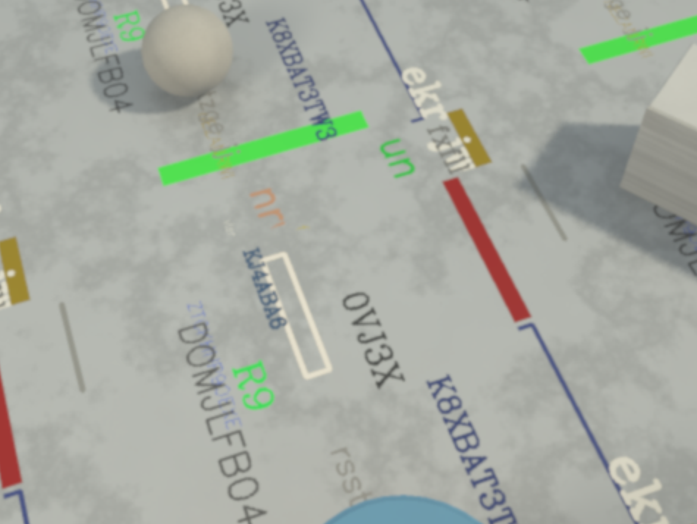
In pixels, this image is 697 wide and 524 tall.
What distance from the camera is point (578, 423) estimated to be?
0.401 metres

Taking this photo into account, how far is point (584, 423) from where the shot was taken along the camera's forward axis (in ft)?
1.314

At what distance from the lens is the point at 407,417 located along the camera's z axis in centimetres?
40.2

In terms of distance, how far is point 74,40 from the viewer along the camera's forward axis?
504 mm

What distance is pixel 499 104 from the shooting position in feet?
1.581

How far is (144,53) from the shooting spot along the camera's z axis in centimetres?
46.3

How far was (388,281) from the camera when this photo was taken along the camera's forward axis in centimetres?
43.3

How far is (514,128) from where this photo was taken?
475 mm
